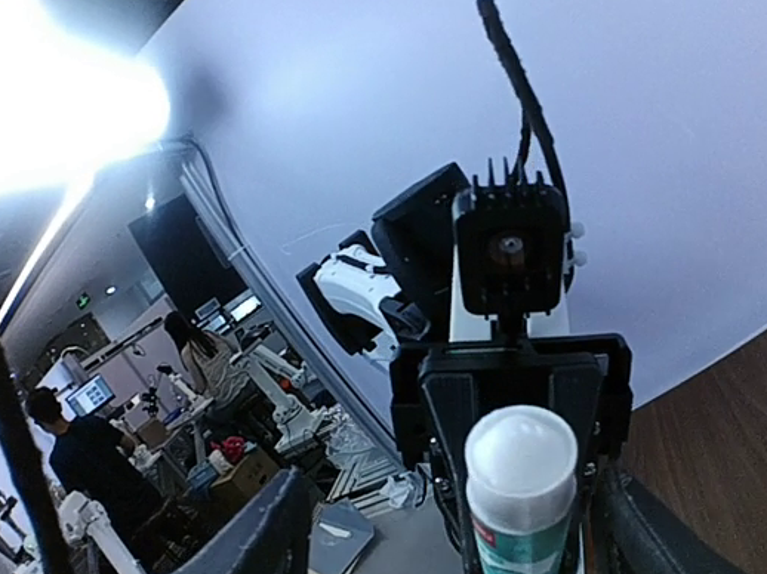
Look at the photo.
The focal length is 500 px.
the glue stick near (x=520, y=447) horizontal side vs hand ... right
